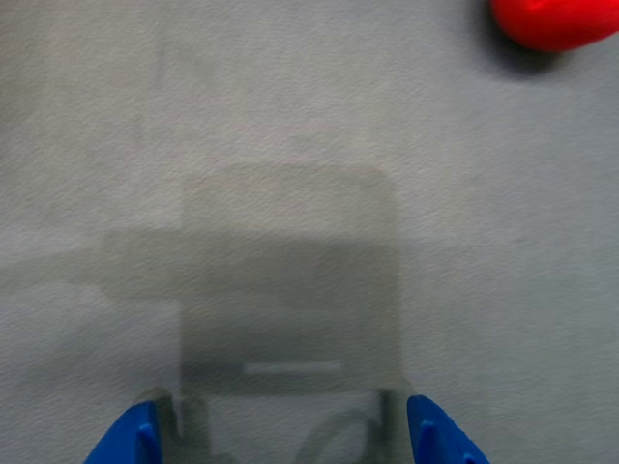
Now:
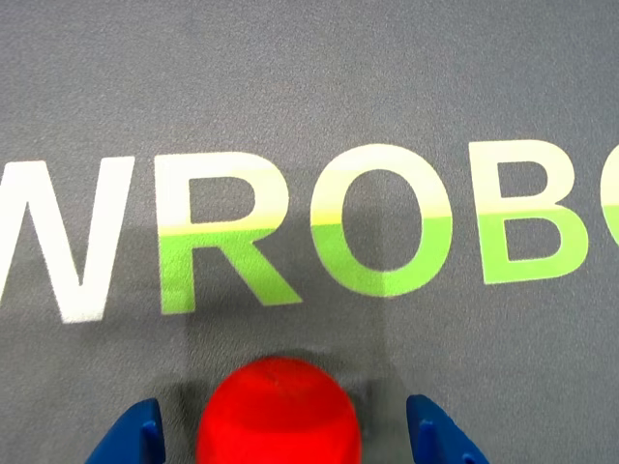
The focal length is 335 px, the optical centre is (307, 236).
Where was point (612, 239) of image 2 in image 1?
out of view
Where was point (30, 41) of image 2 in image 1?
out of view
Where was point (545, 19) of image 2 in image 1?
out of view
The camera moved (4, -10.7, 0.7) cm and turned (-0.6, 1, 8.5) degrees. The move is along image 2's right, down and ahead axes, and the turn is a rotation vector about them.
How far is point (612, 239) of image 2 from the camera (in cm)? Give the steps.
In image 1: out of view, so can't triangulate
Estimated depth ≈ 12.3 cm
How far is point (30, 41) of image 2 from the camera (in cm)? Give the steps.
In image 1: out of view, so can't triangulate
Estimated depth ≈ 11.0 cm
